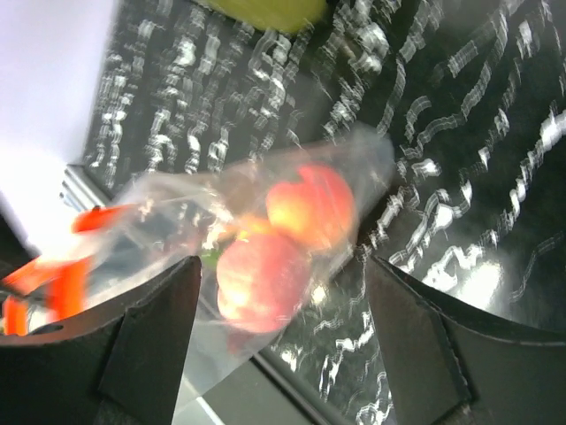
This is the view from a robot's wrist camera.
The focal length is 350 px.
Could you estimate how far the spot at pixel (x=434, y=173) is from the camera? In mm, please. No need to be exact. Number only. Answer: 330
Depth to the spot at pixel (x=470, y=170), please. In mm, please. No need to be exact. Number only. Answer: 312
Calculate the distance from the spot at pixel (x=118, y=118) to the spot at pixel (x=395, y=184). In mm, please. No need to be exact. Number only. Answer: 536
the camera and the spot at pixel (x=172, y=22) more than 800 mm apart? True or false? Answer: false
